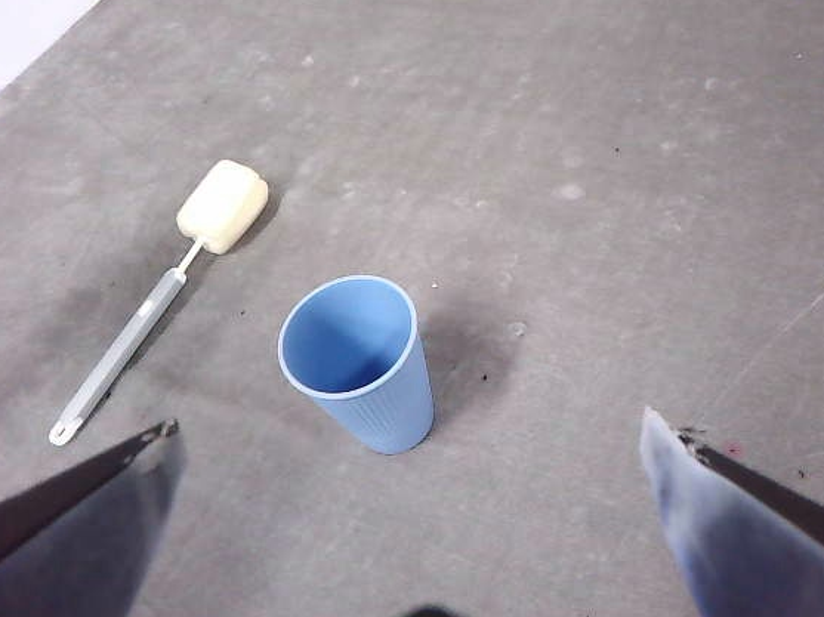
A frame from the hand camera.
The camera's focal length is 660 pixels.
In photo terms, if a rope tied to the grey handle is pulled rightwards, does the grey handle move toward the centre or away from the centre? toward the centre
If the wrist camera were rolled a full turn about its viewing axis before the shot, which side of the ribbed blue plastic cup would the grey handle appear on, right or left? left
